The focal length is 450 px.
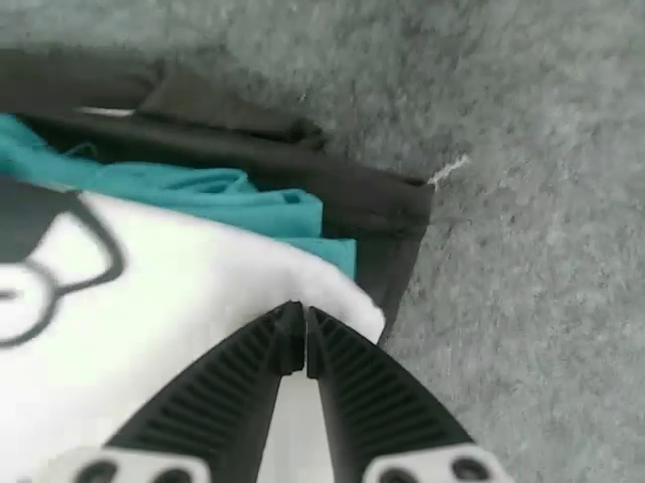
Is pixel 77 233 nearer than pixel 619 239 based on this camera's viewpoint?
Yes

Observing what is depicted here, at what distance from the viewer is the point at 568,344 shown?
0.645 feet

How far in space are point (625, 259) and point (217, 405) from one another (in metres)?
0.18

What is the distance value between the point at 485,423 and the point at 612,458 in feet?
0.23

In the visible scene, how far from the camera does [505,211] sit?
18.1 cm

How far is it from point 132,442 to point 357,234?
8.4cm

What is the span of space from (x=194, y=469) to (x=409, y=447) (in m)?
0.04

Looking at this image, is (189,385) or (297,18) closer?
(189,385)

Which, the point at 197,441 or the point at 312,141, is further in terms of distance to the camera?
the point at 312,141

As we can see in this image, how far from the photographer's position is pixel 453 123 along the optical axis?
0.563 feet

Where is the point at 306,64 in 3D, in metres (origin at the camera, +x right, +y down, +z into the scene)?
(-0.009, -0.062, 0.158)

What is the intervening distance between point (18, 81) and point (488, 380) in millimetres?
194

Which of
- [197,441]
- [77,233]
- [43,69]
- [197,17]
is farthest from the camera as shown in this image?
[197,17]

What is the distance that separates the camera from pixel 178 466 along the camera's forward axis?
0.07 metres

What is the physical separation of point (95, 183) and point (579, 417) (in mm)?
213

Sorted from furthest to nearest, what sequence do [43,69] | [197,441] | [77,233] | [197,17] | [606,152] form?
[606,152] > [197,17] > [43,69] > [77,233] > [197,441]

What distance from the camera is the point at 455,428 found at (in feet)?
0.28

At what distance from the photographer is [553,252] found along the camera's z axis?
189mm

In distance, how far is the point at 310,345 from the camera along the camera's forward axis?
0.12 metres

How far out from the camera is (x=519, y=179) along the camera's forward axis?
7.11 inches

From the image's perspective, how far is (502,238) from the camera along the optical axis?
0.600 feet

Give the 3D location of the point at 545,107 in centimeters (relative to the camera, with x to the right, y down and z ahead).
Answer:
(8.3, -5.3, 17.8)

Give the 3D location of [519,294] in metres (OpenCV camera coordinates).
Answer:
(0.077, 0.022, 0.188)
